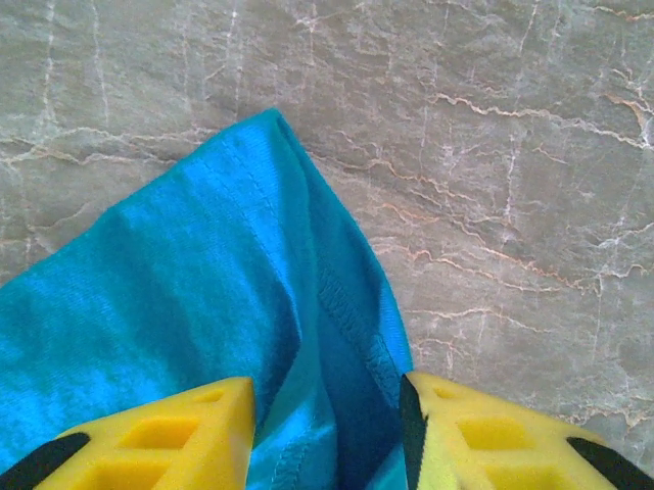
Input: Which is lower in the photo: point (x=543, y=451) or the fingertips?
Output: Point (x=543, y=451)
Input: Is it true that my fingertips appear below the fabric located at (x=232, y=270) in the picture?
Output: Yes
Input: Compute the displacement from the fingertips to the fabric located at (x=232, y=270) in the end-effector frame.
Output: Left: 2.2 cm, then up: 2.7 cm, then forward: 1.2 cm
